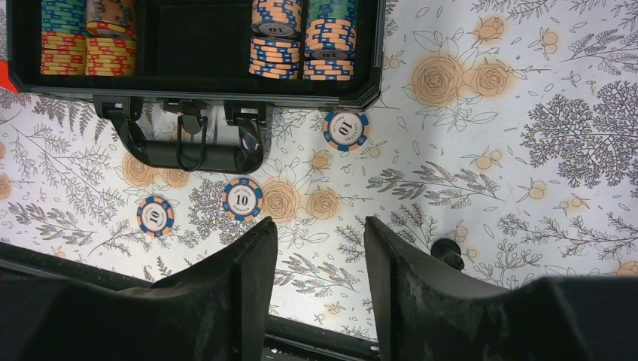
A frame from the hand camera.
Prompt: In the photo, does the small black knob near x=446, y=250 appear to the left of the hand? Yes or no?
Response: no

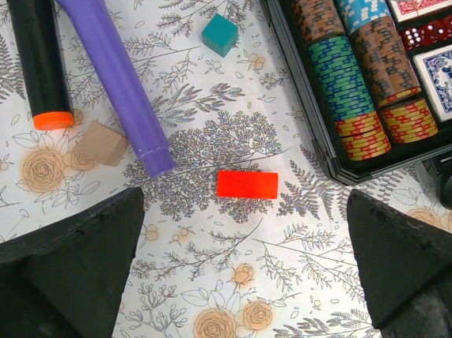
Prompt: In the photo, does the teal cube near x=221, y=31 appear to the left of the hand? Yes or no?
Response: yes

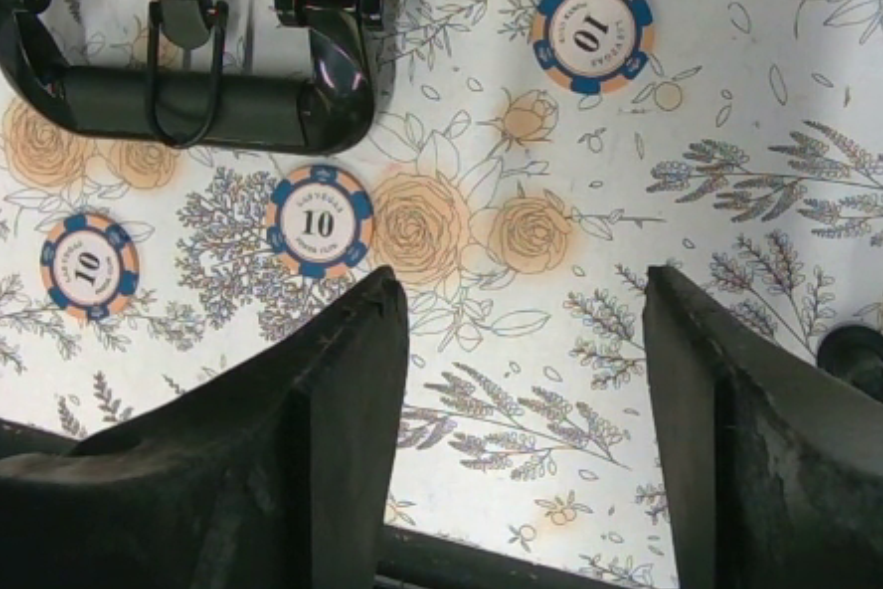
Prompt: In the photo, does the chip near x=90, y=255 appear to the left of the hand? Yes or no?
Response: yes

